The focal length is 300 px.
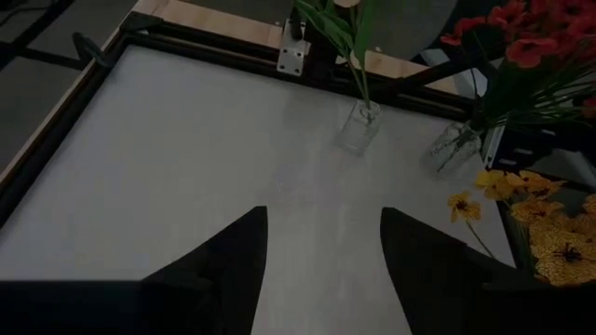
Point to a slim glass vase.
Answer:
(358, 130)

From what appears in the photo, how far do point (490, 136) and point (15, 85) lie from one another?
1.98 metres

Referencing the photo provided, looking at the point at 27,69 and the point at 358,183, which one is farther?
the point at 27,69

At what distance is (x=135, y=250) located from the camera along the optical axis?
1.237 feet

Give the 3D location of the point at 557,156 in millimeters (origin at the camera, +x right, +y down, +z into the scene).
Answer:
(618, -32, 715)

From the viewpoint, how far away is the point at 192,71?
1.863 ft

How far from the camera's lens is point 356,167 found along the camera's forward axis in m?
0.53

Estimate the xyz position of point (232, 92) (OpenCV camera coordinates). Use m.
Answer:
(-0.126, -0.145, 0.562)

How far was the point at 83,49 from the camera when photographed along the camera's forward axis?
19.91 inches

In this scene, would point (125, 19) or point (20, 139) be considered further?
point (20, 139)

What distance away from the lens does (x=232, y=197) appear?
1.469ft

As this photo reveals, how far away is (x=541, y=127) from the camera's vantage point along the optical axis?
27.00 inches

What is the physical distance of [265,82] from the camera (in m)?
0.60

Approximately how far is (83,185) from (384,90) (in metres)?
0.54

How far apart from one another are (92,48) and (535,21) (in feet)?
2.05

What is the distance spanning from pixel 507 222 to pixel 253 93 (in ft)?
1.71

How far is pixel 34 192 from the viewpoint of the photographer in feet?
1.27

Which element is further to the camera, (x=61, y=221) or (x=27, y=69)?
(x=27, y=69)
